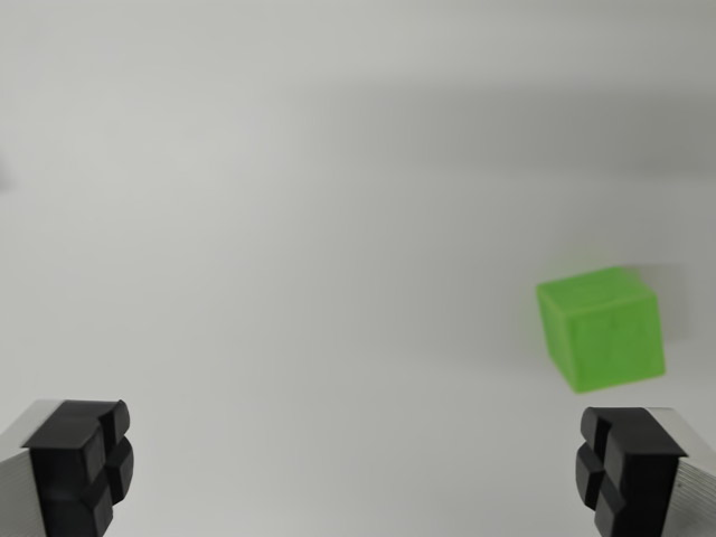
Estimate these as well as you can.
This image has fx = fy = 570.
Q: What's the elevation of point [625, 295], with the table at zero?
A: roughly 0.048 m
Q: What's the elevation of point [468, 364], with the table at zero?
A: roughly 0.000 m
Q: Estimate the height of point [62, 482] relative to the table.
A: roughly 0.283 m
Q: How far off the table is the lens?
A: roughly 0.359 m
